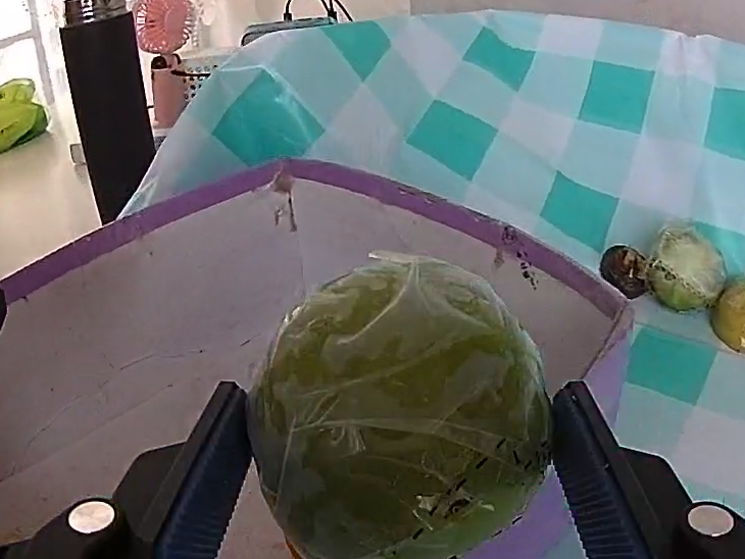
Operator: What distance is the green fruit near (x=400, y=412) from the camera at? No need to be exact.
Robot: 4 inches
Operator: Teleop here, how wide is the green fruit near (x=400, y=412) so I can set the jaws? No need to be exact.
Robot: 2 inches
